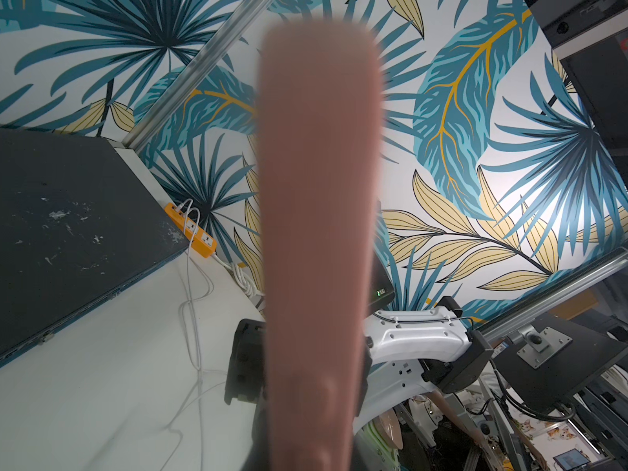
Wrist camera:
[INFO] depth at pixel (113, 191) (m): 0.495
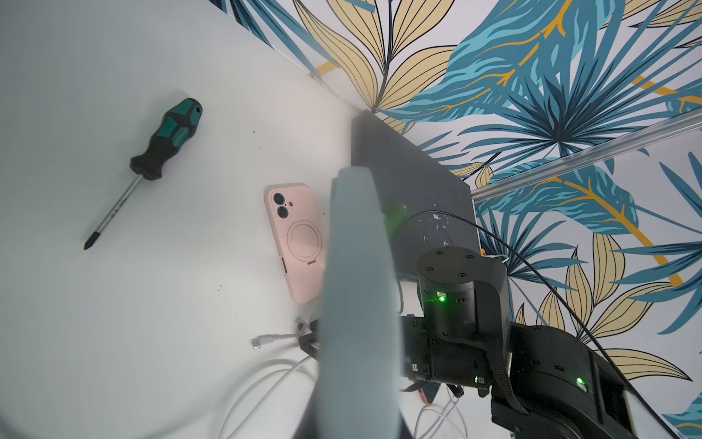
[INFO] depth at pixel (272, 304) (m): 0.303
